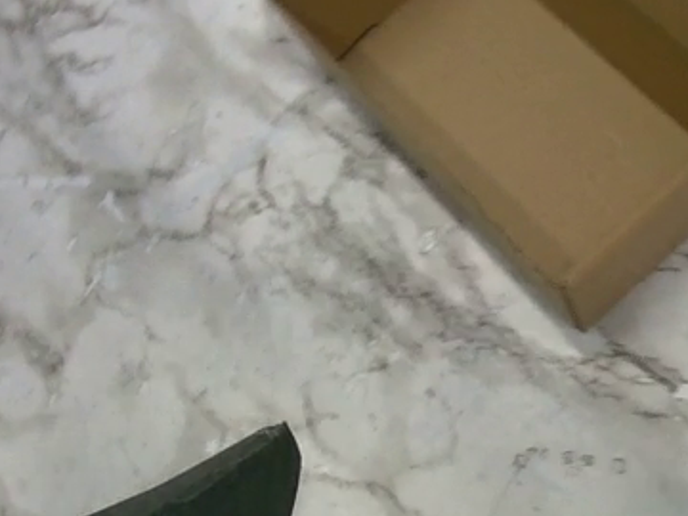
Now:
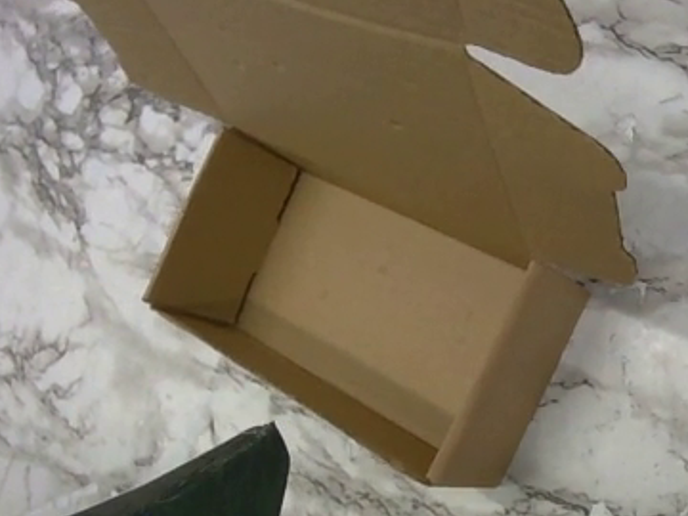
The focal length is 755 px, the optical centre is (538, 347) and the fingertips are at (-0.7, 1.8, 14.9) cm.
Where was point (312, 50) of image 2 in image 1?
out of view
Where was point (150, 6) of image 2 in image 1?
out of view
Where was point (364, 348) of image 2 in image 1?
[477, 146]
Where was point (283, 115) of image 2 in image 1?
out of view
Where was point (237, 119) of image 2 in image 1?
out of view
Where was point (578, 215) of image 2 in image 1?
out of view
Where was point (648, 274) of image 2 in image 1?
out of view
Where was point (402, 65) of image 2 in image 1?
out of view
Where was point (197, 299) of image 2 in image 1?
[313, 17]
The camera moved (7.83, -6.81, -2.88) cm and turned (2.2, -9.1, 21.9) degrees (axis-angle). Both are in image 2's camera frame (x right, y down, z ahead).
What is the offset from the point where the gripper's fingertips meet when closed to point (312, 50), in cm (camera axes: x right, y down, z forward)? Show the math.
In image 1: out of view, so can't triangulate
Depth by eye ≈ 23.7 cm
Right of the camera = (x − centre x) × depth ÷ focal length = (312 − 538) × 23.7 ÷ 755 = -7.1 cm
Down from the camera = (y − centre y) × depth ÷ focal length = (50 − 347) × 23.7 ÷ 755 = -9.3 cm
From the fingertips = (right, down, depth) − fingertips = (-7.1, -9.3, 23.7) − (-0.7, 1.8, 14.9) = (-6.4, -11.1, 8.8) cm
Between the fingers? no
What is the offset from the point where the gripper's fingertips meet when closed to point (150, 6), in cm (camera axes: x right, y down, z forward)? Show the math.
In image 1: out of view, so can't triangulate
Depth by eye ≈ 28.4 cm
Right of the camera ≈ -14.8 cm
Down from the camera ≈ -13.0 cm
From the fingertips = (right, down, depth) − fingertips = (-14.8, -13.0, 28.4) − (-0.7, 1.8, 14.9) = (-14.1, -14.8, 13.5) cm
Between the fingers? no
